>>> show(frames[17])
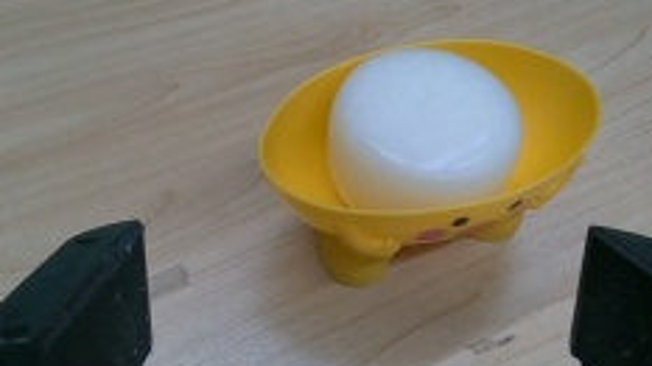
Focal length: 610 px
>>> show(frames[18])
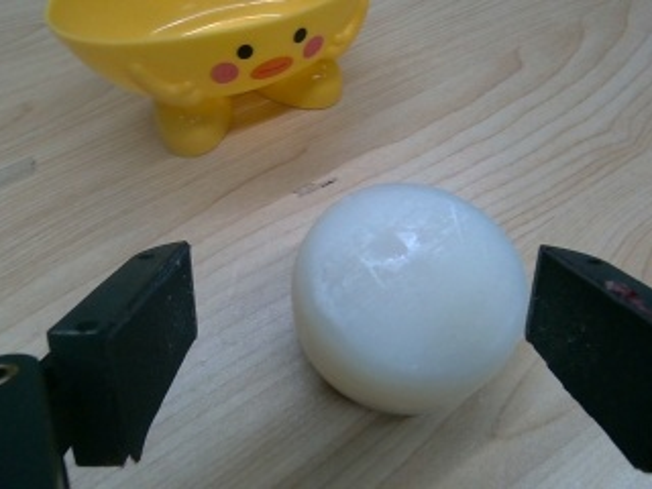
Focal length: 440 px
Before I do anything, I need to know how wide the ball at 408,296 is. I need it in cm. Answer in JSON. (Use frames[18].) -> {"value_cm": 6.2}
